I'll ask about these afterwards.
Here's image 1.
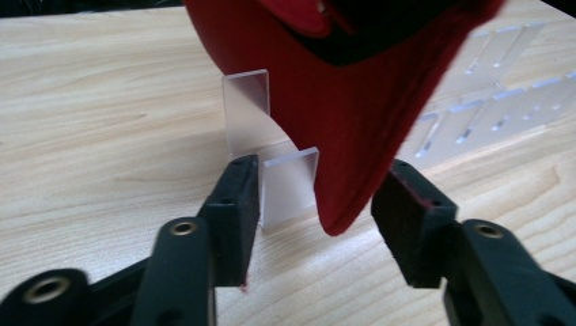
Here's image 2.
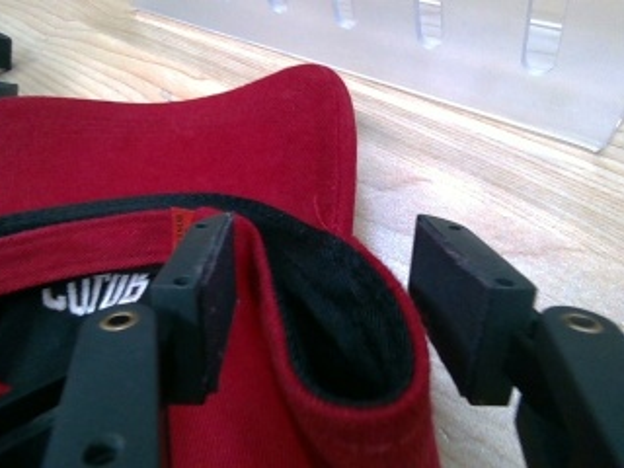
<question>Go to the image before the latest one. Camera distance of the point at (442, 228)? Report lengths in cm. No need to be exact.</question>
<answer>7</answer>
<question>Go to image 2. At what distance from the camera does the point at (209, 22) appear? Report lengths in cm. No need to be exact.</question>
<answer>24</answer>
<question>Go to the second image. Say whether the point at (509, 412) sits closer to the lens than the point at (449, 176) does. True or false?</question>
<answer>true</answer>
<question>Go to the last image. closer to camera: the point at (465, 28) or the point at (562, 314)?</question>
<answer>point at (562, 314)</answer>
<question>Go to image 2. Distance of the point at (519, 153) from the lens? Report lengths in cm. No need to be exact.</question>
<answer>16</answer>
